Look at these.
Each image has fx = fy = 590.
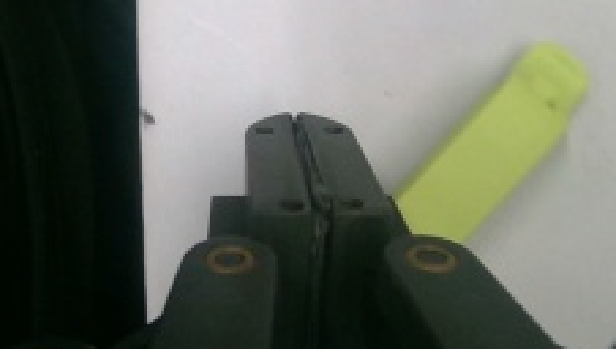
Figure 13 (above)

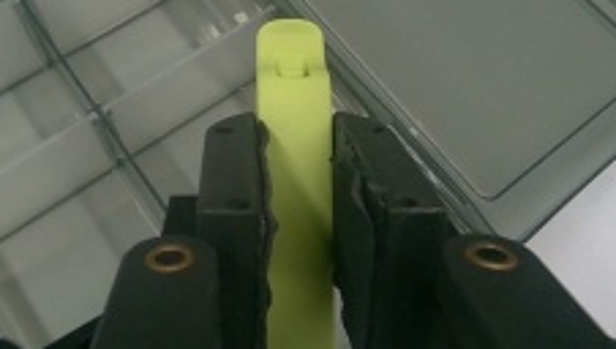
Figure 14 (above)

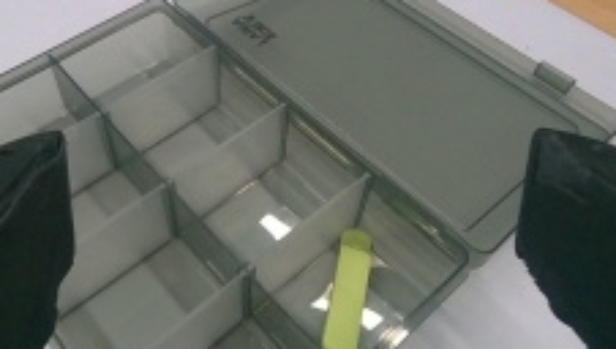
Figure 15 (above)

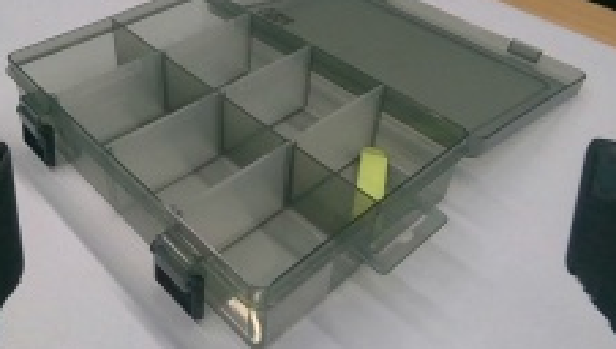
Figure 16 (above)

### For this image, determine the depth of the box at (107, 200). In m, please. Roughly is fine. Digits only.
0.27

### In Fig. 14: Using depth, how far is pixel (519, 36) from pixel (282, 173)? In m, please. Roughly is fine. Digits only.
0.18

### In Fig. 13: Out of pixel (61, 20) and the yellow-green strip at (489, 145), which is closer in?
yellow-green strip at (489, 145)

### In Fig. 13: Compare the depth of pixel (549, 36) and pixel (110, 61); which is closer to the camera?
pixel (549, 36)

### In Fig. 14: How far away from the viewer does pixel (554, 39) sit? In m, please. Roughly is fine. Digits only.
0.24

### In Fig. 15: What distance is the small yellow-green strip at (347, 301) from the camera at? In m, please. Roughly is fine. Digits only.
0.24

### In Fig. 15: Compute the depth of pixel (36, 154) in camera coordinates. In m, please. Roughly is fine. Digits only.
0.08

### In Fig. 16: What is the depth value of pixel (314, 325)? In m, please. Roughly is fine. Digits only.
0.24

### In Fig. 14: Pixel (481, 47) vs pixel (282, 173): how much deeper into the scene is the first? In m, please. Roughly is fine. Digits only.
0.14

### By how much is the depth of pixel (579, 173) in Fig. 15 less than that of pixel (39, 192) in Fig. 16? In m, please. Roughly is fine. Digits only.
0.20

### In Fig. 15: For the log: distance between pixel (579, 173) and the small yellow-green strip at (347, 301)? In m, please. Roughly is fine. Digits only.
0.16

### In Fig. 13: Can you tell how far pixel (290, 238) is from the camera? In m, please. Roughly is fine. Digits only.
0.08

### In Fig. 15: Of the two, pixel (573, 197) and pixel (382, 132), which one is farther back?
pixel (382, 132)

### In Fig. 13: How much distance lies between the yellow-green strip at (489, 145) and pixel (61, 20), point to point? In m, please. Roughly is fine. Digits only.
0.14

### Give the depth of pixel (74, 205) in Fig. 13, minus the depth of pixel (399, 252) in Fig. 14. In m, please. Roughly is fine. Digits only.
0.09

